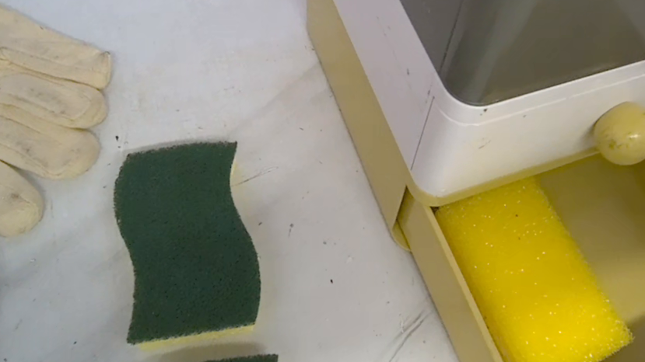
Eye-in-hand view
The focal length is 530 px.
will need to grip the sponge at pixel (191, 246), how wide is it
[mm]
67 millimeters

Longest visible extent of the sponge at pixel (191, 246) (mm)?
111 millimeters

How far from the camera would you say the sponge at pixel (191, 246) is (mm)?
300 millimeters

